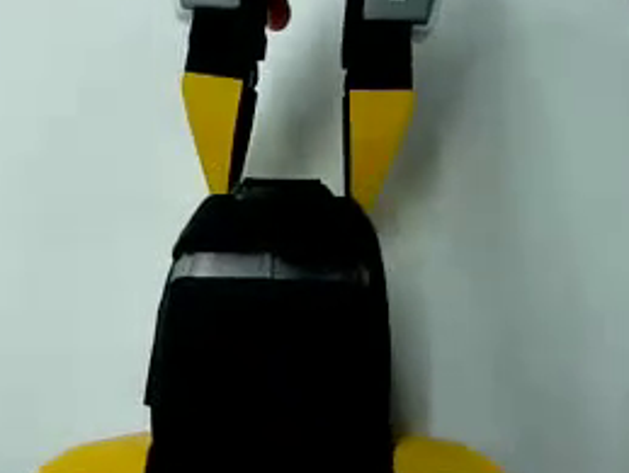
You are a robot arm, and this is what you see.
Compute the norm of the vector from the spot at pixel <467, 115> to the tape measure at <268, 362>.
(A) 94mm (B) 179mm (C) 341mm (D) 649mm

(B) 179mm

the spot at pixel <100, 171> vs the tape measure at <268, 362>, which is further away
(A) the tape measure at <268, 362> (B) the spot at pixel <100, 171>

(B) the spot at pixel <100, 171>

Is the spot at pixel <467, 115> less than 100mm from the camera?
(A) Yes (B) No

(B) No

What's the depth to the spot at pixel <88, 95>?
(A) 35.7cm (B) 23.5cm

(B) 23.5cm

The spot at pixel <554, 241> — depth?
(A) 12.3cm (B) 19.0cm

(B) 19.0cm

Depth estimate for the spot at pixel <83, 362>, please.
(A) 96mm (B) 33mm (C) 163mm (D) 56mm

(C) 163mm

